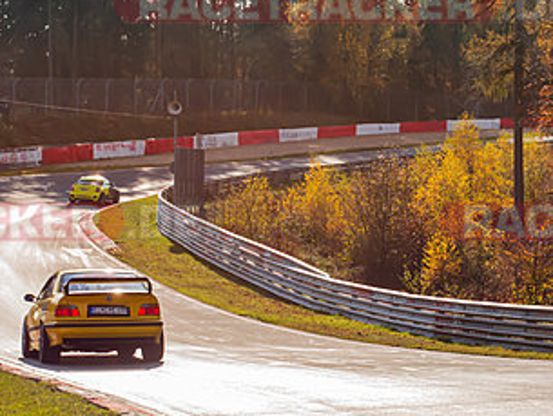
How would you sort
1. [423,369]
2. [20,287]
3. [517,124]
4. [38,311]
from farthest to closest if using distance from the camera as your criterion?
[517,124] → [20,287] → [38,311] → [423,369]

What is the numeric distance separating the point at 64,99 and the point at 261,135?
43.6ft

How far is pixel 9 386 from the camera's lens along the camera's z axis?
48.1ft

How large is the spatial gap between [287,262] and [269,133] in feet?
144

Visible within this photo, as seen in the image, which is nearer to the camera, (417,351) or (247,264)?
(417,351)

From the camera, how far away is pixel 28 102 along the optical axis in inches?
2888

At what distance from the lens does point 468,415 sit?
36.4 feet

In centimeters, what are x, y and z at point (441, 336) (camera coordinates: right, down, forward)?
(396, 308, 2636)

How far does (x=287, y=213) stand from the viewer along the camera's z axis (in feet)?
161

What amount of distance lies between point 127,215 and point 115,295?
30526mm

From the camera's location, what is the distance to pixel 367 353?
20.5m

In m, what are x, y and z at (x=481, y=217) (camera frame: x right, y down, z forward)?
(7.48, 0.33, 40.24)

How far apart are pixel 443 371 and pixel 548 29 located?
28.7m

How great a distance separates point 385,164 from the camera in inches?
1629

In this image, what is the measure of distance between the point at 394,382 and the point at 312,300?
1790 centimetres

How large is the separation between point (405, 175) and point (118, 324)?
78.0ft

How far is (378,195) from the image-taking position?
4012 cm

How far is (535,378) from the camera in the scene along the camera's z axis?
48.8 ft

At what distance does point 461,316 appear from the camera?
2580 centimetres

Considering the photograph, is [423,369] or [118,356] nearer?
[423,369]

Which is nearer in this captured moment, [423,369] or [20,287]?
[423,369]

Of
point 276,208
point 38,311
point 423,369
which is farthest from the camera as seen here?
point 276,208

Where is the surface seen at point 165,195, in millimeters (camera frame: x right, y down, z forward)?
(-5125, -565, 52552)
